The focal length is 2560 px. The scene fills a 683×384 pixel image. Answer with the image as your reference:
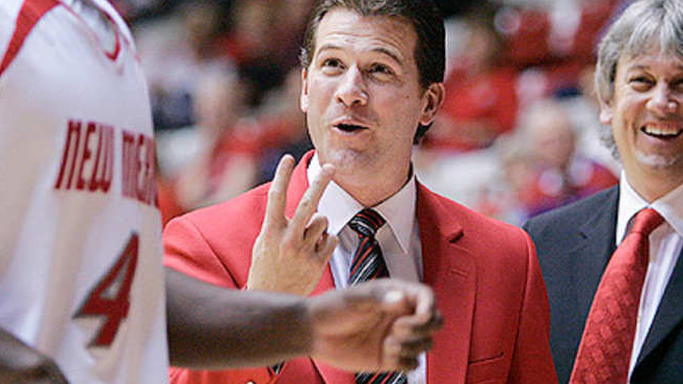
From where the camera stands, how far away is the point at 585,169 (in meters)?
14.4

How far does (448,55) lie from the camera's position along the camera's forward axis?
2022cm

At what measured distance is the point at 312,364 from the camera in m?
5.40

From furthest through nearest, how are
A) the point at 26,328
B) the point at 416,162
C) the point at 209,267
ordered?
the point at 416,162, the point at 209,267, the point at 26,328

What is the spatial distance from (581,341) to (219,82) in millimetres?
13464

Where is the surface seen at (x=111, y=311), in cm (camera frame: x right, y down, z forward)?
(-27, 14, 297)

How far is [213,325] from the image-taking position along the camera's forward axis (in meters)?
3.35

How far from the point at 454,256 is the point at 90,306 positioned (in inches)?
116

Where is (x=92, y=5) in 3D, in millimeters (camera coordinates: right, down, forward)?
(-305, -227, 3124)

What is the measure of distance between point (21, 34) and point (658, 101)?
13.9 ft

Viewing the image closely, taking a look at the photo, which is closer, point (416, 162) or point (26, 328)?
point (26, 328)

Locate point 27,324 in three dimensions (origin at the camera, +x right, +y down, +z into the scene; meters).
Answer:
(-0.34, 0.14, 2.78)

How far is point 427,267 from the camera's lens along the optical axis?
19.0 feet

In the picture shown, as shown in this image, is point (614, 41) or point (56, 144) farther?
point (614, 41)

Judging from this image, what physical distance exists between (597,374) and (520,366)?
0.81 metres

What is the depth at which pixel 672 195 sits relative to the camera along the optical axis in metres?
6.88

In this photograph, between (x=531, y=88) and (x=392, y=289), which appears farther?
(x=531, y=88)

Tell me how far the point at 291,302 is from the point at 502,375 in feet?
7.94

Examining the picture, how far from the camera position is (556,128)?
14.2 m

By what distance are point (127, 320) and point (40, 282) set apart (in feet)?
0.80

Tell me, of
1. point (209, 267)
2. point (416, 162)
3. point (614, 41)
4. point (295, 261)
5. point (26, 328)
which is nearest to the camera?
point (26, 328)

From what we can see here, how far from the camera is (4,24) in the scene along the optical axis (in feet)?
9.12

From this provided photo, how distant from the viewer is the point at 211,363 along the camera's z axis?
133 inches
